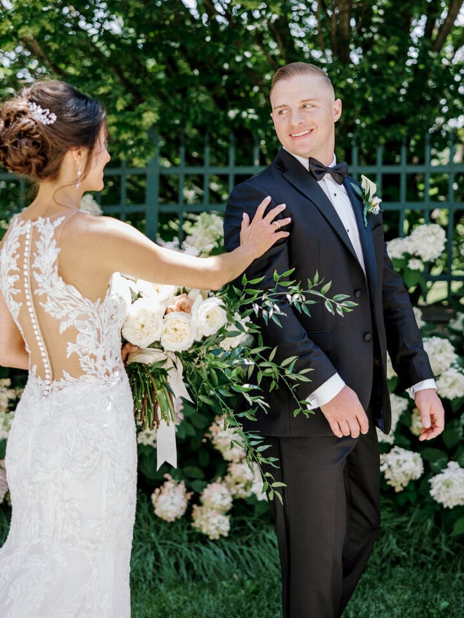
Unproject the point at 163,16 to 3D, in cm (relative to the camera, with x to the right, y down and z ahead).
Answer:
(-45, -192, 499)

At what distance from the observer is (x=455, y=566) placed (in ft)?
13.4

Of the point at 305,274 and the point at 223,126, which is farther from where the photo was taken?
the point at 223,126

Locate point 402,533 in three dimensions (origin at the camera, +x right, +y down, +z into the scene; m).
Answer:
(0.96, 1.26, 4.29)

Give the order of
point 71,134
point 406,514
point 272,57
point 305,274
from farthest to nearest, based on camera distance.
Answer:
point 272,57
point 406,514
point 305,274
point 71,134

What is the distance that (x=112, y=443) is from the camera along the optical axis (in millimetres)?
2368

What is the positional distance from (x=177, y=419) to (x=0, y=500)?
105 centimetres

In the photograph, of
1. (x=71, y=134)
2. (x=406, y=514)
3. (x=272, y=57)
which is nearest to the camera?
(x=71, y=134)

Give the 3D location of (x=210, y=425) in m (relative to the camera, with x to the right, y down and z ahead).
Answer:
(-0.12, 0.68, 4.45)

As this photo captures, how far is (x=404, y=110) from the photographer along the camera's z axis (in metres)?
5.25

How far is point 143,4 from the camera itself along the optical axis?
16.5 ft

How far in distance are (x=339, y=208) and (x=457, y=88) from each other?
303 cm

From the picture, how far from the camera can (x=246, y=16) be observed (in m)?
5.09

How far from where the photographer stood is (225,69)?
5.47 metres

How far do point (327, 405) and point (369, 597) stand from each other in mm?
1636

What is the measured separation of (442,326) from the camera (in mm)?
5351

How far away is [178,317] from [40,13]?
10.1ft

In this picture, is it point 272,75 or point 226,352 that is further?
point 272,75

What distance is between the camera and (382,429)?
2975mm

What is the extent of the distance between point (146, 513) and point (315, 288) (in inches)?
84.6

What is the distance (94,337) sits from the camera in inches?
92.0

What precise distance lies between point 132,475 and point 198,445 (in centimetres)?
199

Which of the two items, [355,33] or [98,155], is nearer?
[98,155]
